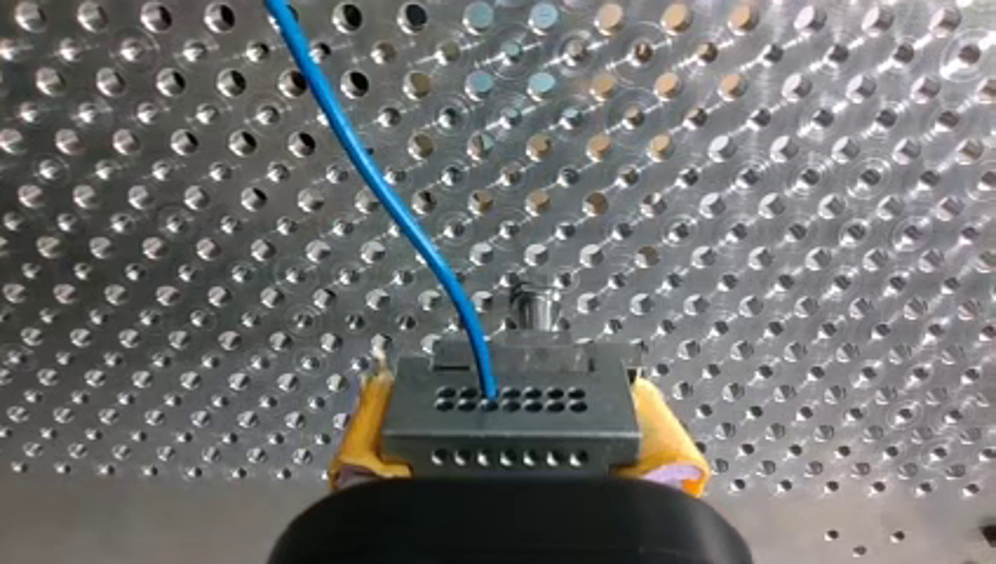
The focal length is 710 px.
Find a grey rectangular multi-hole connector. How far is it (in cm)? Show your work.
Position in the image: (555, 428)
Edge pixels: (390, 405), (630, 401)
Size in pixels = √((630 - 390)² + (405 - 401)²) = 240 px
Real size ≈ 4.0 cm
Distance from the camera = focal length × real size / size in pixels = 710 × 4.0 / 240 = 11.8 cm
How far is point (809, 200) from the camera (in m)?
0.245
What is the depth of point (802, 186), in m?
0.243
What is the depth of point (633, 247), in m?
0.257
